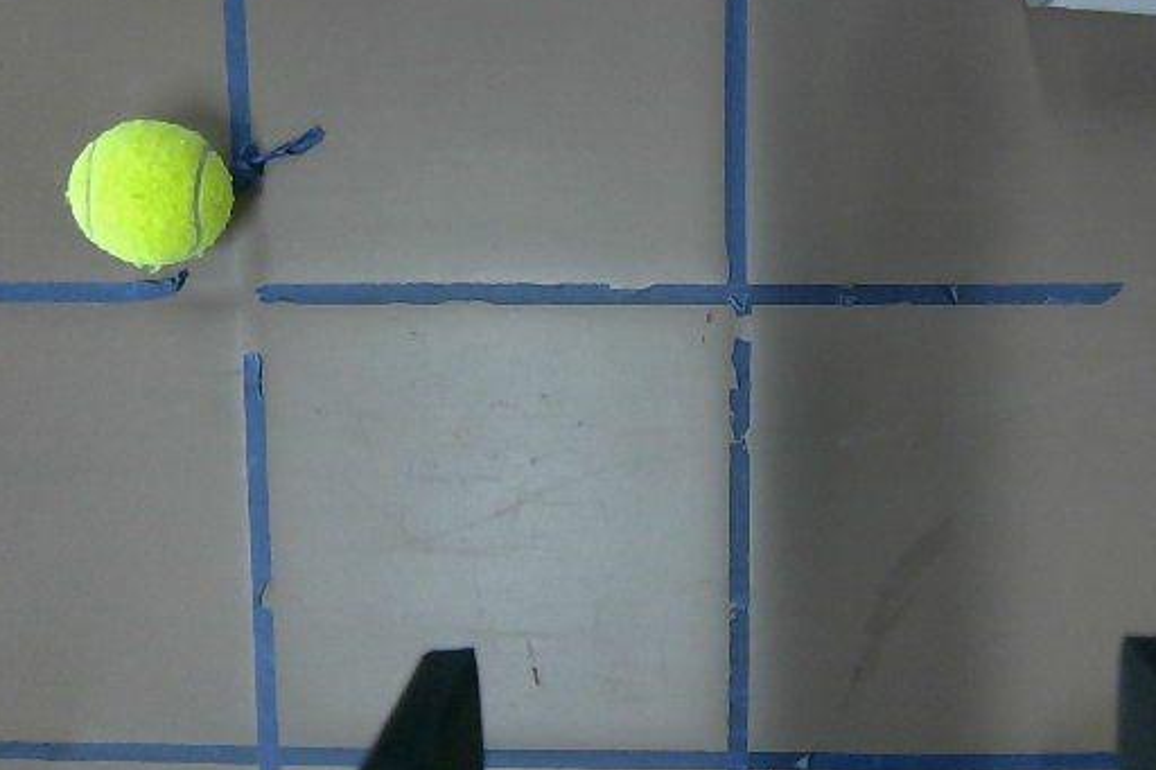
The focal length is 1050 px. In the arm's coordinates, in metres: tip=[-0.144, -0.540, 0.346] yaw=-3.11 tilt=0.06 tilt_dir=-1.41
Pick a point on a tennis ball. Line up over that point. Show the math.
Tennis ball: pixel (150, 190)
Where the gripper would land: (747, 373)
Gap right in the image ≈ -0.258 m
Gap up in the image ≈ 0.092 m
Image right, in the arm's axes = (cos(yaw), sin(yaw)) = (cos(-3.11), sin(-3.11)) = (-1.000, -0.032)
Image up, in the arm's axes = (-sin(yaw), cos(yaw)) = (0.032, -1.000)
Move = gap right × image right + gap up × image up = -0.258 × (-1.000, -0.032) + 0.092 × (0.032, -1.000) = (0.261, -0.084) m
Target = tip + move = (-0.144, -0.540) + (0.261, -0.084) = (0.117, -0.624) m
Distance to move = √(0.261² + (-0.084)²) = 0.274 m
Lined up already (within 0.02 m)? 0.274 ≥ 0.02, so no
